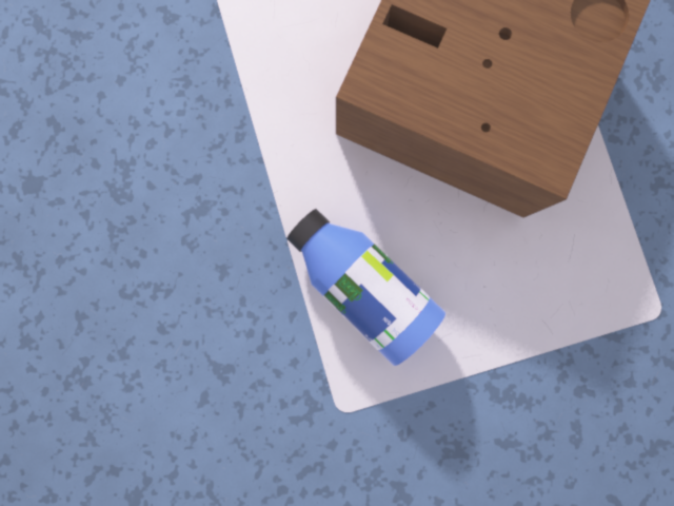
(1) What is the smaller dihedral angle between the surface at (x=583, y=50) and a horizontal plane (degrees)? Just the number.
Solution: 0
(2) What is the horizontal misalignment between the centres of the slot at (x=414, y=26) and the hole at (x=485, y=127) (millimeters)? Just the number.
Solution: 78
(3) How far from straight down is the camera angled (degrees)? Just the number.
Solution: 5
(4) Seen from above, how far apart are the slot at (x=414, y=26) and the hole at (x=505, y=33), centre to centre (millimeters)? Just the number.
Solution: 57
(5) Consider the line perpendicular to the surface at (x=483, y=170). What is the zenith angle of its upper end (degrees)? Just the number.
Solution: 90
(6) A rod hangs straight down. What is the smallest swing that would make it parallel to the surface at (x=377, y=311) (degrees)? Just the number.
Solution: 72
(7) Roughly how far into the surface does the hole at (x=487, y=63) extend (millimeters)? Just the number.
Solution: 3
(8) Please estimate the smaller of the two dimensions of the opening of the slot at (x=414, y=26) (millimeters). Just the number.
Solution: 14
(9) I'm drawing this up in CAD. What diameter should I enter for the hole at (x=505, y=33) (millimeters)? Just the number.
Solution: 8
